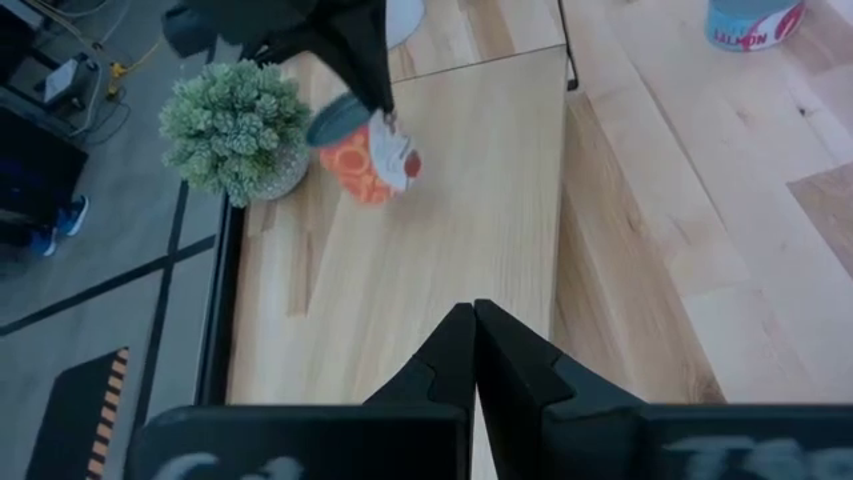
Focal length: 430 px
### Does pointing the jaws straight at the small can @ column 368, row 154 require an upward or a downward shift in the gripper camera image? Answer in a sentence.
Move the hand up.

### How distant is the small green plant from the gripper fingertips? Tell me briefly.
38.0 cm away.

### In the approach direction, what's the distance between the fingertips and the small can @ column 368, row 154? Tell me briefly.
18.4 cm forward.

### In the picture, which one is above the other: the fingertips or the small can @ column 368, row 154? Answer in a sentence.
The small can @ column 368, row 154 appears above the fingertips in the picture.

